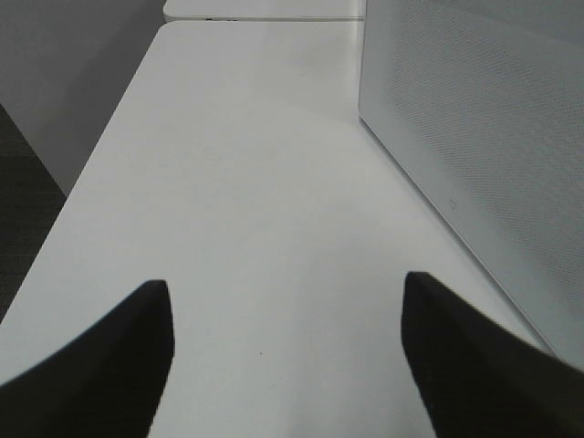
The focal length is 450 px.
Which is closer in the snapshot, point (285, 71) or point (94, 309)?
point (94, 309)

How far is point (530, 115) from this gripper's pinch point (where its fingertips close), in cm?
21.3

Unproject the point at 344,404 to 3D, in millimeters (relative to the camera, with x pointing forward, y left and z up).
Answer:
(323, -38, -146)

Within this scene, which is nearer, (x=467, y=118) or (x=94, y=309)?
(x=467, y=118)

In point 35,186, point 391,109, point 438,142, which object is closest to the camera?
point 438,142

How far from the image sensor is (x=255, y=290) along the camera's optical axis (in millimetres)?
386

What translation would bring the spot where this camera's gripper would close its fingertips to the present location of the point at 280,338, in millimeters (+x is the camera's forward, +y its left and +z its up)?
(237, 8, -78)

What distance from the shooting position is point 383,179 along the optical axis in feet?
1.506

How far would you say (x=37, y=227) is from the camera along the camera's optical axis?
1.490 meters

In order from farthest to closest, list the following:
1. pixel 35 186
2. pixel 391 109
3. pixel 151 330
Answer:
pixel 35 186
pixel 391 109
pixel 151 330

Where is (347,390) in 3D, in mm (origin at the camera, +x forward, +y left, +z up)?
(329, -41, -139)

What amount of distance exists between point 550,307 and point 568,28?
0.599ft

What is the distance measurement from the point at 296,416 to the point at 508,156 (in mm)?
228

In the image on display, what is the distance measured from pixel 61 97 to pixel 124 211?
0.630 metres

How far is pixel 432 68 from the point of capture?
34.5 cm

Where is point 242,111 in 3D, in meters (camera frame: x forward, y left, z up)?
(0.544, 0.058, 0.106)

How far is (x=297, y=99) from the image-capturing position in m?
0.551

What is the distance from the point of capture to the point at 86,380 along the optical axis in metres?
0.074

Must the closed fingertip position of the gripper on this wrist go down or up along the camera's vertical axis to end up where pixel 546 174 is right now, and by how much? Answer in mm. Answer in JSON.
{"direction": "up", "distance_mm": 46}

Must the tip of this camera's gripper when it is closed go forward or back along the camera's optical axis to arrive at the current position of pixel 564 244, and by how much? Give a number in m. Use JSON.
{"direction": "forward", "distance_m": 0.149}

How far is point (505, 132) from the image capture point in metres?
0.287

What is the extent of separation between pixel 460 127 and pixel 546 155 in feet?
0.265

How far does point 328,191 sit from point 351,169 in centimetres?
3.8

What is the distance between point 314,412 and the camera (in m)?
0.320

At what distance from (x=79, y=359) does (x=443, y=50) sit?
12.36 inches

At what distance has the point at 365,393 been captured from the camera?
32.7 cm

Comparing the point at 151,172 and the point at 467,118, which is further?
the point at 151,172
